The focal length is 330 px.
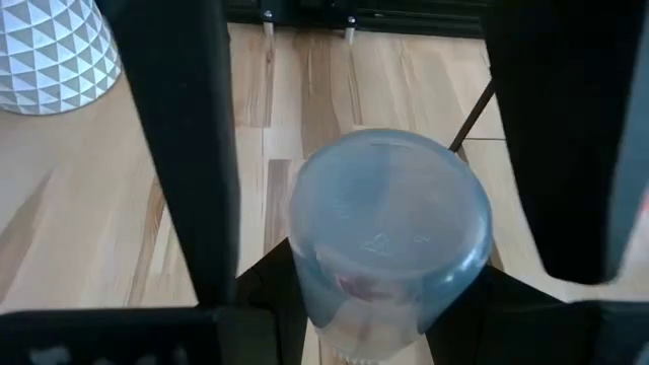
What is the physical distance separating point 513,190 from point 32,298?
1.239ft

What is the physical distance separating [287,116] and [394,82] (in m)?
0.141

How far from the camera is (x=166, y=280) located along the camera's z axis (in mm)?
250

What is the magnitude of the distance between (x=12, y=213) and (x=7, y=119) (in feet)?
0.355

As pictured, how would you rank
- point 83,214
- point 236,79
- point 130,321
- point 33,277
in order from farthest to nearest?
point 236,79 > point 83,214 > point 33,277 > point 130,321

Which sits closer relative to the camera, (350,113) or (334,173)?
(334,173)

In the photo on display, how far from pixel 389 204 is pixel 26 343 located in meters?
0.060

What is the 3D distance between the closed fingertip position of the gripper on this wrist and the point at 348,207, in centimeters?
4.0

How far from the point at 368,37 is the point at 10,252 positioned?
42.9 cm

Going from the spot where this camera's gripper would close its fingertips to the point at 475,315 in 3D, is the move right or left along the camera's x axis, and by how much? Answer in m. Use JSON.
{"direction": "right", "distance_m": 0.017}

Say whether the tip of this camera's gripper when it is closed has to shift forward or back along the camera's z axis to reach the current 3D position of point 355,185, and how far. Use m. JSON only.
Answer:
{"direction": "back", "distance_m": 0.034}

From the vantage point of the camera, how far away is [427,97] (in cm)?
38.8

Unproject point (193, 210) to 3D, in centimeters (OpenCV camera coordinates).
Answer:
(-2.4, 0.5, 5.8)

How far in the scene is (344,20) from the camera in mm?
425

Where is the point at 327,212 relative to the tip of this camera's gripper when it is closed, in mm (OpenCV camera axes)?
(-12, -12, -37)

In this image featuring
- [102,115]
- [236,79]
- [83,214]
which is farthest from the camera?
[236,79]

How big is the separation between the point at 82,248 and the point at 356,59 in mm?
344

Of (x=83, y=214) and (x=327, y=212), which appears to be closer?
(x=327, y=212)

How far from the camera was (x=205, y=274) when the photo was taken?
0.061 meters

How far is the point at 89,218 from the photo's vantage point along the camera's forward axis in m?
0.268

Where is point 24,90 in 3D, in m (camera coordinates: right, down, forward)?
(-0.270, -0.080, 0.287)

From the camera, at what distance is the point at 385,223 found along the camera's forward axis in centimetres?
7.0

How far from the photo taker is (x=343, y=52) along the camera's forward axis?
41.7 centimetres

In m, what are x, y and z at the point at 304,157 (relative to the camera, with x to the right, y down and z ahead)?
(-0.027, -0.024, 0.324)

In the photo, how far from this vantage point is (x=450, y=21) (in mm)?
457

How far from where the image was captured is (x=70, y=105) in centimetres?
31.6

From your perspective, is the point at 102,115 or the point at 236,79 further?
the point at 236,79
